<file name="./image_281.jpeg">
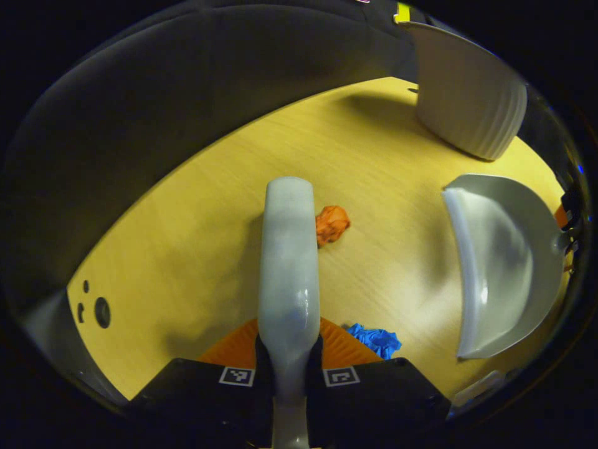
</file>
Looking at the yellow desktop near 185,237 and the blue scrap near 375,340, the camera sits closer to the blue scrap.
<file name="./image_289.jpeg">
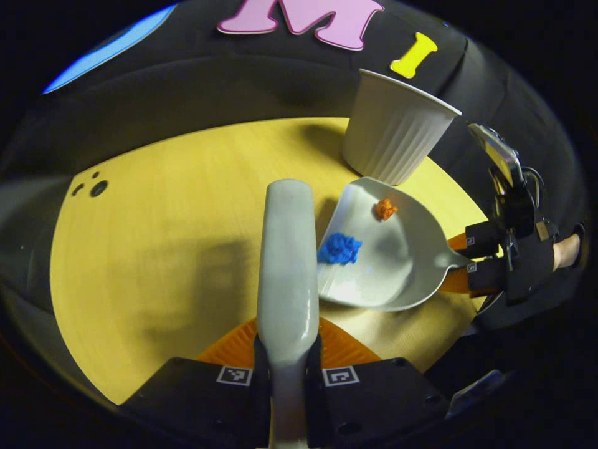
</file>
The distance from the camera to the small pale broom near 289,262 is 116 mm.
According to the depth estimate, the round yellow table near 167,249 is 206 mm from the camera.
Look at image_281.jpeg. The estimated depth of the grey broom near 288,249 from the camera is 119 mm.
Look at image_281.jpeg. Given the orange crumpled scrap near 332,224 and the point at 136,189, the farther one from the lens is the point at 136,189.
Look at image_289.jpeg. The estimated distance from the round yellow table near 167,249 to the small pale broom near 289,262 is 180 mm.
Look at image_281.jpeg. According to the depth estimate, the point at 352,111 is 282 mm from the camera.
